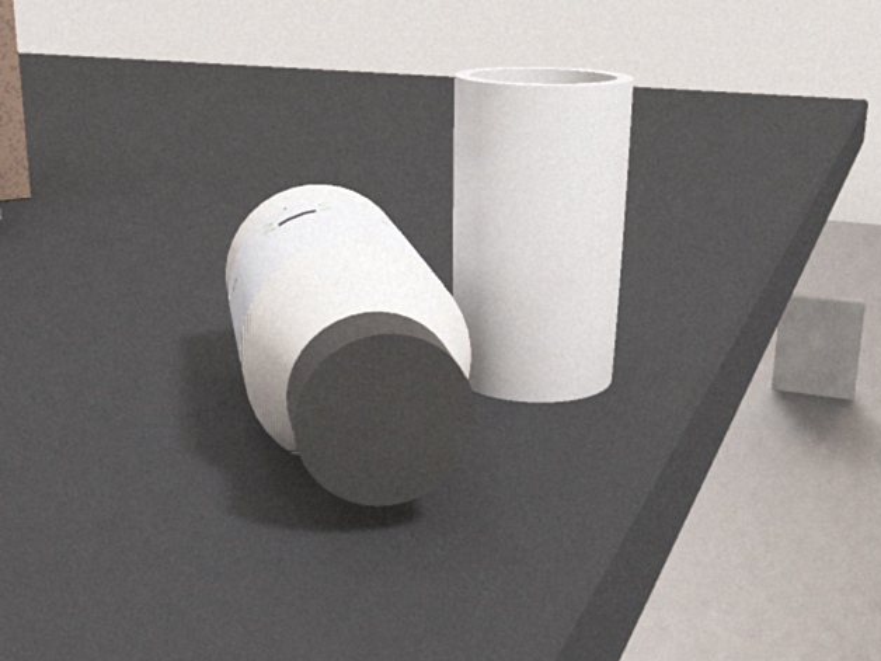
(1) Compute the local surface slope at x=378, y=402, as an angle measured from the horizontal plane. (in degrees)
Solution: 90
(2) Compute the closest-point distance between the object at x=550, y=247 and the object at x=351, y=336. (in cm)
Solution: 0.8
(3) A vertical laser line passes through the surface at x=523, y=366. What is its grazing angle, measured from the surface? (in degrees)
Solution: 1
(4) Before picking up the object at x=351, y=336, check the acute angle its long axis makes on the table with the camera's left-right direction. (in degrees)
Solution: 78
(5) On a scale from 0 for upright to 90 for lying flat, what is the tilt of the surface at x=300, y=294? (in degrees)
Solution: 48
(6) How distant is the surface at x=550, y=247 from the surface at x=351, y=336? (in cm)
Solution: 7.4
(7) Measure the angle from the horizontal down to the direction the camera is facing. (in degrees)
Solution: 17
